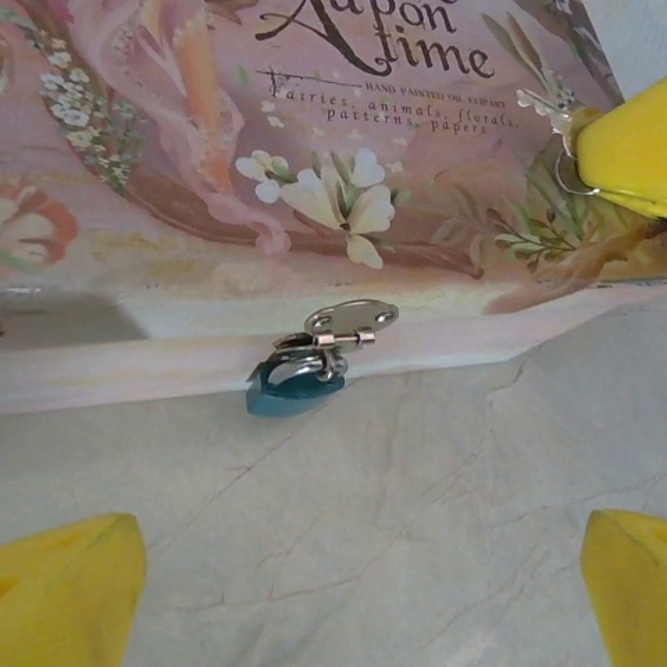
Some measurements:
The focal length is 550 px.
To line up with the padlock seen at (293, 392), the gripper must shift left.
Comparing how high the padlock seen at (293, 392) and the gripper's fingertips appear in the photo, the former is higher.
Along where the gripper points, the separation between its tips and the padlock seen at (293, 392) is 6.0 centimeters.
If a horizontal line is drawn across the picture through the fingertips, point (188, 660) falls below it.
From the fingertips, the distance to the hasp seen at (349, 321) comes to 5.1 centimeters.
